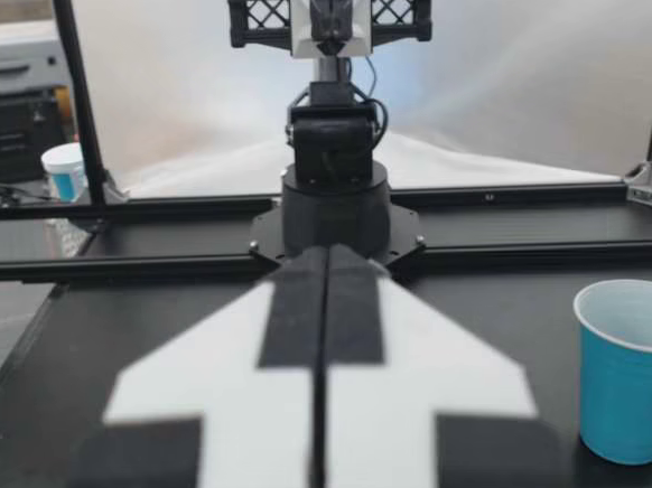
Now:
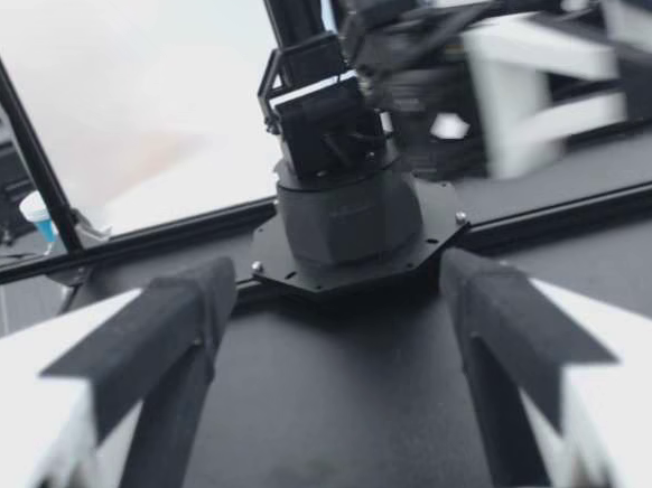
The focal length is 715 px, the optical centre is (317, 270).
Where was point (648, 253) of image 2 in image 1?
[552, 294]
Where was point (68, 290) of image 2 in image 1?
[88, 235]
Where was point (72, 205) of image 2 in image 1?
[104, 165]
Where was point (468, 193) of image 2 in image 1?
[429, 224]
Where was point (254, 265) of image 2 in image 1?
[252, 244]
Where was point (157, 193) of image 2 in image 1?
[176, 171]
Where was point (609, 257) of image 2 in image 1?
[524, 292]
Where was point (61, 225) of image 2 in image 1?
[91, 180]
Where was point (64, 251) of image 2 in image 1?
[88, 202]
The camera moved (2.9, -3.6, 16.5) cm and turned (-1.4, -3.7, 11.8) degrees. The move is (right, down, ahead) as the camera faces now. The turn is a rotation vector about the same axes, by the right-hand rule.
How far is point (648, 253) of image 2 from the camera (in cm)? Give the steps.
Match in image 1: (552, 294)
Lens distortion: small
Corrected for the turn = (552, 294) rotated by (1.4, 3.7, -11.8) degrees = (602, 222)
Parallax in x = 602 − 648 = -46 px
Pixels from centre = 602 − 317 = 285 px
Depth = (focal length × move right − pixels from centre × move ahead) ÷ parallax = (715 × 2.9 − 285 × 16.5) ÷ (-46) = (2073.5 − 4702.5) ÷ (-46) = -2629 ÷ (-46) = 57.2 cm
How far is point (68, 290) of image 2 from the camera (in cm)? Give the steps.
Match in image 1: (88, 235)
Lens distortion: small
Corrected for the turn = (88, 235) rotated by (1.4, 3.7, -11.8) degrees = (133, 260)
Parallax in x = 133 − 68 = 65 px
Pixels from centre = 133 − 317 = -184 px
Depth = (focal length × move right − pixels from centre × move ahead) ÷ parallax = (715 × 2.9 − (-184) × 16.5) ÷ 65 = (2073.5 − (-3036)) ÷ 65 = 5109.5 ÷ 65 = 78.6 cm
